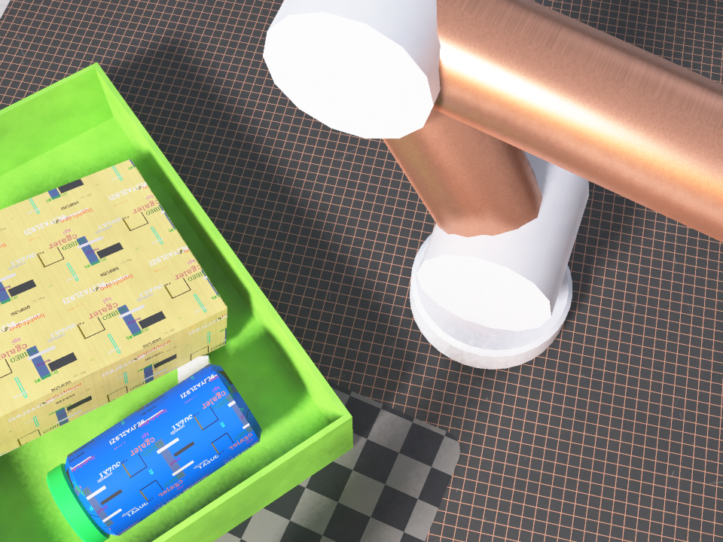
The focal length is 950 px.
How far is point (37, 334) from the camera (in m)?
0.696
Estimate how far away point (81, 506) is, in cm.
66.5
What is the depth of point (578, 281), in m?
0.823
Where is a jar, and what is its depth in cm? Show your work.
Location: (153, 455)
Endpoints: (63, 515), (241, 396)
Apparent size = √((241 - 63)² + (515 - 396)²) = 214 px
Actual size ≈ 14.7 cm
Depth = focal length · actual size / apparent size = 950 · 14.7 / 214 = 65.3 cm
